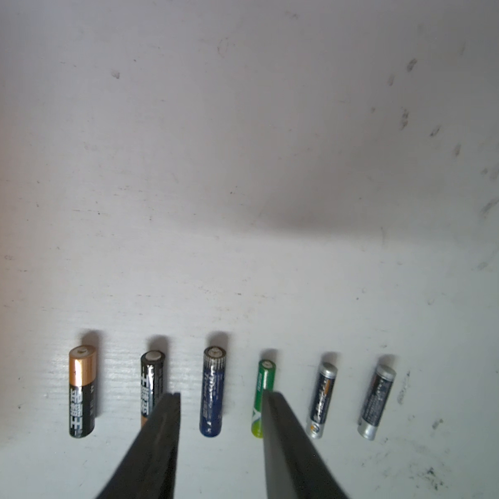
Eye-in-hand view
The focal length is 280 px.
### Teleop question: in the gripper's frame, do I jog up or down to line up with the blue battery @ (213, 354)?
In the end effector's frame, pointing straight at the blue battery @ (213, 354) requires the gripper to move down.

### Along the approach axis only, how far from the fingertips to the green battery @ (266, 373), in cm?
The green battery @ (266, 373) is 5.1 centimetres ahead.

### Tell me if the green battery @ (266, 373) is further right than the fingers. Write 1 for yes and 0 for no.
1

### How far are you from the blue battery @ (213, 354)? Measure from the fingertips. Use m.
I'd put it at 0.063 metres.

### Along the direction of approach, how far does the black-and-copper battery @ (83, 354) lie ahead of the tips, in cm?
The black-and-copper battery @ (83, 354) is 5.2 centimetres ahead.

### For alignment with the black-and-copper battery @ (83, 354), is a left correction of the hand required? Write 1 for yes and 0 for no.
1

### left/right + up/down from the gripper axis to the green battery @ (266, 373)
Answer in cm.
The alignment correction needed for the green battery @ (266, 373) in the end effector's frame is 2.7 centimetres to the right and 4.4 centimetres down.

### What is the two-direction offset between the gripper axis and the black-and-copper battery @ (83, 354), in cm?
Go 7.6 centimetres to the left and 3.2 centimetres down.

